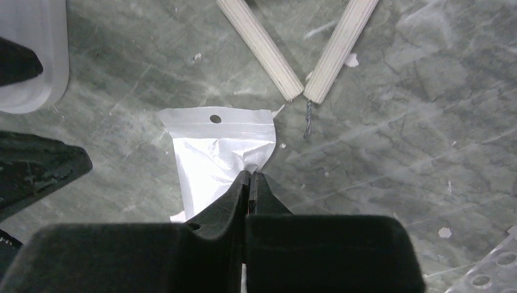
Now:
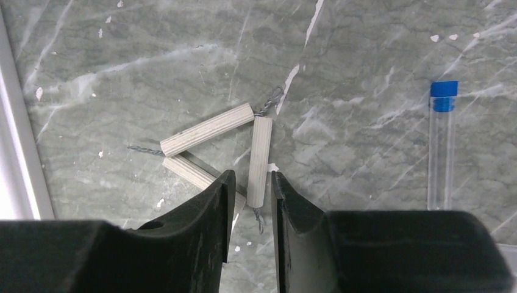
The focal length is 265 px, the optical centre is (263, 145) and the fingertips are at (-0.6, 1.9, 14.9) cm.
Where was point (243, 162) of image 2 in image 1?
[317, 39]
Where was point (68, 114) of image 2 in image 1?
out of view
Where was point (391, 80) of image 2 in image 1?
out of view
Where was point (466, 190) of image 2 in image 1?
out of view
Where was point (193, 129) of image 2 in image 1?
out of view
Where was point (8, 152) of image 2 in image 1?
out of view
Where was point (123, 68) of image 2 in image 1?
out of view
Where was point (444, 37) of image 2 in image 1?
out of view
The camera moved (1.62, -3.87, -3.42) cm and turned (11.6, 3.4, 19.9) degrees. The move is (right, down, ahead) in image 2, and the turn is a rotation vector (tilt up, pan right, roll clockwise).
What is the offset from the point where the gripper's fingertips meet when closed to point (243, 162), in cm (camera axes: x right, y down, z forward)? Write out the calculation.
In image 1: (317, 39)
Lens distortion: small
With the camera's turn undone = (317, 39) rotated by (-11.6, -3.4, -19.9) degrees = (271, 88)
Parallax in y = 88 - 162 = -74 px
Pixels from centre = 88 - 145 = -57 px
Depth = (focal length * move down - pixels from centre * move ahead) / parallax = (265 * (-3.87) - (-57) * (-3.42)) / (-74) = (-1025.55 - 194.94) / (-74) = -1220.49 / (-74) = 16.5 cm
Right of the camera = (x - centre x) * depth / focal length = (243 - 263) * 16.5 / 265 = -1.2 cm
Down from the camera = (y - centre y) * depth / focal length = (162 - 145) * 16.5 / 265 = 1.1 cm
Offset = (right, down, depth) - fingertips = (-1.2, 1.1, 16.5) - (-0.6, 1.9, 14.9) = (-0.6, -0.8, 1.6) cm
Would the fingertips close on that exact spot? no
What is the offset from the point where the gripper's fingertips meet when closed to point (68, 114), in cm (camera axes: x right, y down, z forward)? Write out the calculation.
In image 1: out of view, so can't triangulate
Depth ~ 15.8 cm
Right of the camera ~ -11.8 cm
Down from the camera ~ -1.9 cm
Offset = (right, down, depth) - fingertips = (-11.8, -1.9, 15.8) - (-0.6, 1.9, 14.9) = (-11.2, -3.8, 0.9) cm
Would the fingertips close on that exact spot? no
